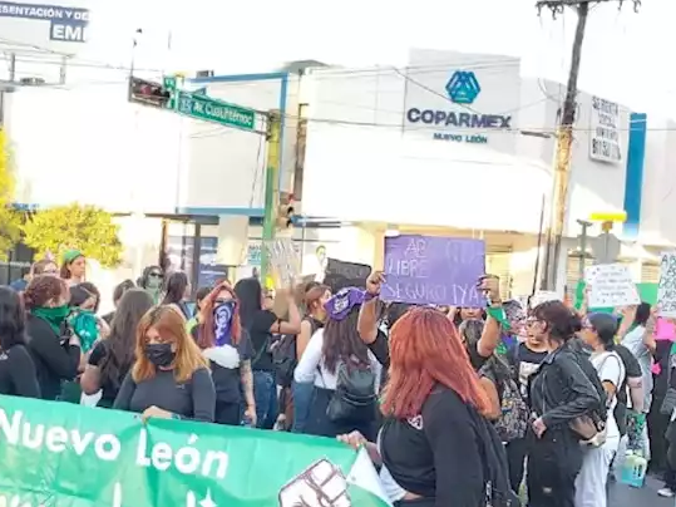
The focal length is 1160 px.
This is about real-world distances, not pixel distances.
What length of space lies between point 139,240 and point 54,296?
33090 millimetres

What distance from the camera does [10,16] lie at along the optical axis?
4408 cm

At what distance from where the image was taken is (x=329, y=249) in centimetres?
3680

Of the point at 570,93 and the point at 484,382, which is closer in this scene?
the point at 484,382

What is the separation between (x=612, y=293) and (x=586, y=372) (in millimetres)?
5661

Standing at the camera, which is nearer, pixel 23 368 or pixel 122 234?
pixel 23 368

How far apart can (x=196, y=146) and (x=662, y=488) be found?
2726cm

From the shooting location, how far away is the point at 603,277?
42.6ft

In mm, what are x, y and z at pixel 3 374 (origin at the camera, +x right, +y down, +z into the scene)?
(-1672, 607, 5657)

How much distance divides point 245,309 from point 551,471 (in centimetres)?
438

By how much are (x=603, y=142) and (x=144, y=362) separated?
36.9 metres

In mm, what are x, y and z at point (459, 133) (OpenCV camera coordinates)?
(3632, -3642, 36556)

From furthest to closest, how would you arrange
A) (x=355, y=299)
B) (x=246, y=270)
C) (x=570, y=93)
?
(x=570, y=93), (x=246, y=270), (x=355, y=299)

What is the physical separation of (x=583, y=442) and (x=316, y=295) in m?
2.62

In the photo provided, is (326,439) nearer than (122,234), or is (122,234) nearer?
(326,439)

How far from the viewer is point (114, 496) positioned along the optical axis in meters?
5.18

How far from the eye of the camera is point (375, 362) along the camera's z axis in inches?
309

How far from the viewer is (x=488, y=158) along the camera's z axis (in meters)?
36.8

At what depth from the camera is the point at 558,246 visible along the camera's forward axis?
3063cm

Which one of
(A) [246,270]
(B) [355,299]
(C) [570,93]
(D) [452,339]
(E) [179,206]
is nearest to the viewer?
(D) [452,339]

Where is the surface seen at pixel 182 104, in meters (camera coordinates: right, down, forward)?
(-3.32, -3.18, 24.75)

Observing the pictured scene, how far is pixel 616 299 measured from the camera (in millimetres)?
12828

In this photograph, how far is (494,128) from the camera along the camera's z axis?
36.6 meters
